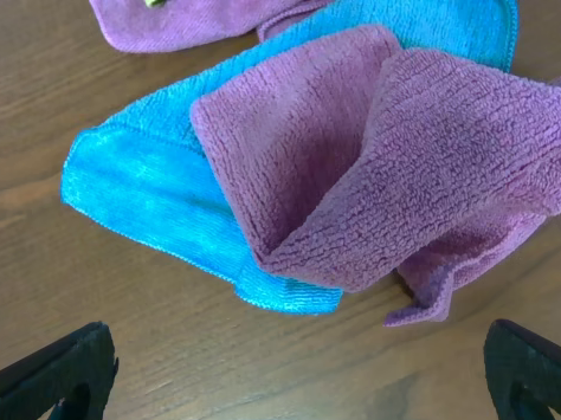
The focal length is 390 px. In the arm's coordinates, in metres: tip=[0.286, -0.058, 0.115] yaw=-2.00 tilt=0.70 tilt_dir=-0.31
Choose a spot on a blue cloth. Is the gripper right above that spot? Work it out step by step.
Blue cloth: at (140, 185)
Going straight down, the gripper lands at: (315, 332)
Offset right in the picture ~ -0.109 m
Offset up in the picture ~ 0.087 m
Picture right, in the arm's axes = (cos(yaw), sin(yaw)) = (cos(-2.00), sin(-2.00)) = (-0.416, -0.909)
Picture up, in the arm's axes = (-sin(yaw), cos(yaw)) = (0.909, -0.416)
Move = offset right * picture right + offset up * picture up = -0.109 * (-0.416, -0.909) + 0.087 * (0.909, -0.416) = (0.124, 0.063) m
Goal = tip + move = (0.286, -0.058) + (0.124, 0.063) = (0.410, 0.005) m
Distance to move = sqrt(0.124**2 + 0.063**2) = 0.139 m
Lined up (within 0.02 m)? 0.139 >= 0.02, so no
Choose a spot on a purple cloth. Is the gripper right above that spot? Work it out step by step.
Purple cloth: at (185, 24)
Going straight down, the gripper lands at: (315, 332)
Offset right in the picture ~ -0.082 m
Offset up in the picture ~ 0.191 m
Picture right, in the arm's axes = (cos(yaw), sin(yaw)) = (cos(-2.00), sin(-2.00)) = (-0.416, -0.909)
Picture up, in the arm's axes = (-sin(yaw), cos(yaw)) = (0.909, -0.416)
Move = offset right * picture right + offset up * picture up = -0.082 * (-0.416, -0.909) + 0.191 * (0.909, -0.416) = (0.208, -0.005) m
Goal = tip + move = (0.286, -0.058) + (0.208, -0.005) = (0.494, -0.063) m
Distance to move = sqrt(0.208**2 + (-0.005)**2) = 0.208 m
Lined up (within 0.02 m)? 0.208 >= 0.02, so no
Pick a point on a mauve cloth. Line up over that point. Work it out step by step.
Mauve cloth: at (400, 165)
Going straight down, the gripper lands at: (315, 332)
Offset right in the picture ~ 0.037 m
Offset up in the picture ~ 0.066 m
Picture right, in the arm's axes = (cos(yaw), sin(yaw)) = (cos(-2.00), sin(-2.00)) = (-0.416, -0.909)
Picture up, in the arm's axes = (-sin(yaw), cos(yaw)) = (0.909, -0.416)
Move = offset right * picture right + offset up * picture up = 0.037 * (-0.416, -0.909) + 0.066 * (0.909, -0.416) = (0.045, -0.061) m
Goal = tip + move = (0.286, -0.058) + (0.045, -0.061) = (0.331, -0.119) m
Distance to move = sqrt(0.045**2 + (-0.061)**2) = 0.076 m
Lined up before moving (within 0.02 m)? 0.076 >= 0.02, so no
